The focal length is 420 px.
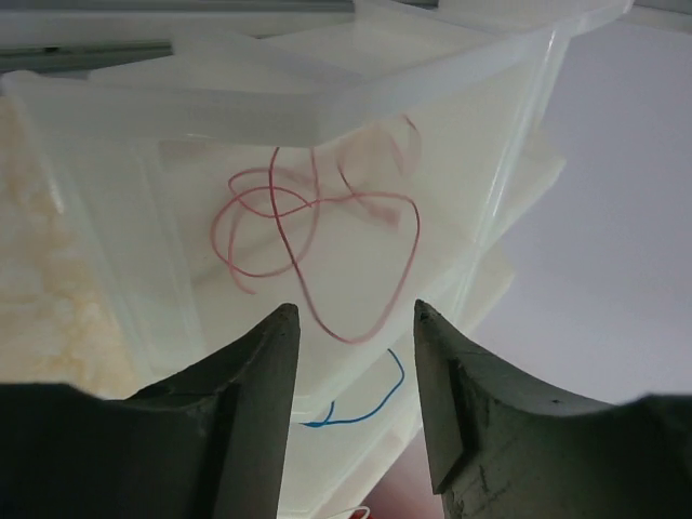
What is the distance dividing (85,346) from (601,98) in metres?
0.398

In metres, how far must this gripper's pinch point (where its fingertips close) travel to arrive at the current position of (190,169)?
0.084

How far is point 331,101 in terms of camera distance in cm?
9.3

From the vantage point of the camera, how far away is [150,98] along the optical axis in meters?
0.088

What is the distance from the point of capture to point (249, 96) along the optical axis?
8.9cm

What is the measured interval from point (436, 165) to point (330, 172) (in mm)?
57

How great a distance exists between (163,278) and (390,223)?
141mm

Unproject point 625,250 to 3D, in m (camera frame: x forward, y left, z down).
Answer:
(0.380, -0.249, -0.009)

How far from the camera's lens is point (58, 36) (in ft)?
0.391

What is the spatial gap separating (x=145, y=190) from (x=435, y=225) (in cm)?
16.7

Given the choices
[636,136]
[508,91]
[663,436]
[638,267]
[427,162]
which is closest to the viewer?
[663,436]

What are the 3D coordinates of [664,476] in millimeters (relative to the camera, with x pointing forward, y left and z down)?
(32, -24, 17)

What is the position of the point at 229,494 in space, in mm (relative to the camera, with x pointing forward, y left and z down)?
(73, 21, 41)

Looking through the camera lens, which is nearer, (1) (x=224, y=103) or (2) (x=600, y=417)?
(2) (x=600, y=417)

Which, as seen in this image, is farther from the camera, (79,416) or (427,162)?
(427,162)

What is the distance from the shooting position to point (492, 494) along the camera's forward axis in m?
0.067

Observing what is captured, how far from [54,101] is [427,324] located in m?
0.105

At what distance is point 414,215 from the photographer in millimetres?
244

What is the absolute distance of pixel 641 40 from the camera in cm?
31.5

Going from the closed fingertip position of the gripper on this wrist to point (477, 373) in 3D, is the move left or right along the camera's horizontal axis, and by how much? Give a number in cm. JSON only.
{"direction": "right", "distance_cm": 2.4}

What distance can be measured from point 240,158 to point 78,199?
0.081 m

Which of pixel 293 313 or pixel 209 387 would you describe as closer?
pixel 209 387

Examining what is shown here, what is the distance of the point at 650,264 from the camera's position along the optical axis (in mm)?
372

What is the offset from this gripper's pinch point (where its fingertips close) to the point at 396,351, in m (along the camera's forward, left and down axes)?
(0.166, -0.032, 0.049)

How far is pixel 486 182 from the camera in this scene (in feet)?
0.710

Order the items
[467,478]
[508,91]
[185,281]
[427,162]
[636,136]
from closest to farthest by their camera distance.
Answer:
[467,478], [185,281], [508,91], [427,162], [636,136]

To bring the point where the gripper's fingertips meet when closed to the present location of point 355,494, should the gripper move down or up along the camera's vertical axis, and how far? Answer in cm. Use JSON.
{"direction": "down", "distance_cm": 18.1}
